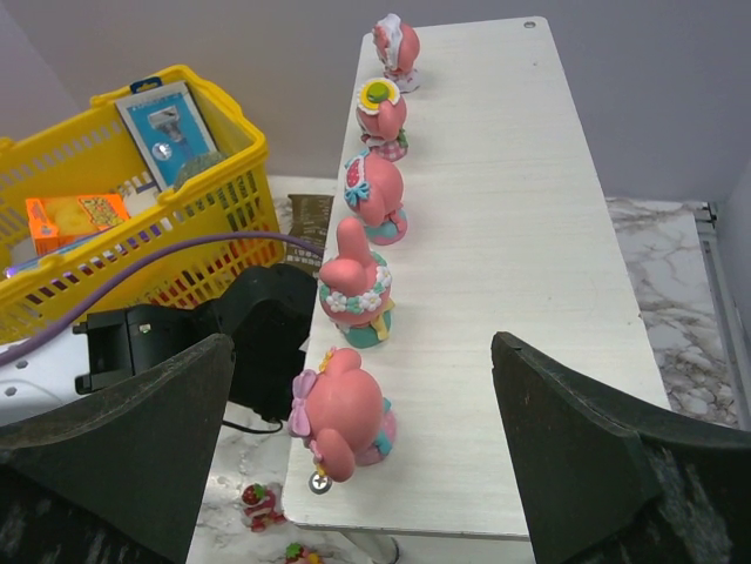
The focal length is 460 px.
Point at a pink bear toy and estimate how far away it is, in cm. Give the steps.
Pixel: (343, 417)
Edges: (304, 439), (379, 389)
Span in pixels = √((379 − 304)² + (439 − 389)²) = 90 px
True span ≈ 4.0 cm
Distance from the camera = focal length × true span ÷ span in pixels = 460 × 4.0 ÷ 90 = 20.4 cm
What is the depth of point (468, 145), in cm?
37.8
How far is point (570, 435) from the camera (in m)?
0.088
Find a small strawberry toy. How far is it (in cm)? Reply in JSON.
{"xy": [262, 511], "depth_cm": 52.0}
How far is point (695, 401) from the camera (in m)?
0.572
